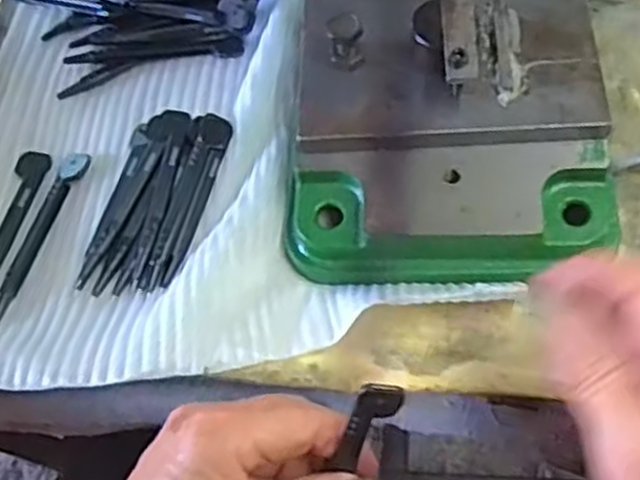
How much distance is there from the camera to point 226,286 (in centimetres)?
37.3

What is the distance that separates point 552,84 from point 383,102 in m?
0.083

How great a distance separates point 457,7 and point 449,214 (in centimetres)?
10.0

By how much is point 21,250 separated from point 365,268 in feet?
0.573

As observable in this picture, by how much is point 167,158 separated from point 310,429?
0.180 m

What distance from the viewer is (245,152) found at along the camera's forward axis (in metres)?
0.414

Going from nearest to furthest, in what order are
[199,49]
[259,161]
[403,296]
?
1. [403,296]
2. [259,161]
3. [199,49]

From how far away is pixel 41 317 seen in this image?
0.388 metres

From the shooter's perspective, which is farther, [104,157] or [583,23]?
[104,157]

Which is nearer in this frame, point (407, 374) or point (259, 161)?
point (407, 374)

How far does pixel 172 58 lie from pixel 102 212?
10.3cm

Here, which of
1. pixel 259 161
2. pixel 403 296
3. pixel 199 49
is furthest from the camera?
pixel 199 49

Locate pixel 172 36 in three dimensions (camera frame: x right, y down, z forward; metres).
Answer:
(-0.082, -0.118, 0.446)

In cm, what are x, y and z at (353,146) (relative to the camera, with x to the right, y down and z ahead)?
(1.7, -4.6, 36.7)

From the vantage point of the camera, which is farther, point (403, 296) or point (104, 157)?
point (104, 157)

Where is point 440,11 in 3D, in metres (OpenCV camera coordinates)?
(0.059, -0.111, 0.357)

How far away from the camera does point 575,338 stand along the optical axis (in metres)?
0.250

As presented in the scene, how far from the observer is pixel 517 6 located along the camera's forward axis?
37.8 cm

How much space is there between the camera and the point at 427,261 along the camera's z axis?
0.362m

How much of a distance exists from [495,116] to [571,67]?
4.7 cm

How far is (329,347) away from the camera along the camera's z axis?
0.360 m

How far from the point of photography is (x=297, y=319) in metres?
0.368

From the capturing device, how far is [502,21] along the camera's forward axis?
14.70 inches
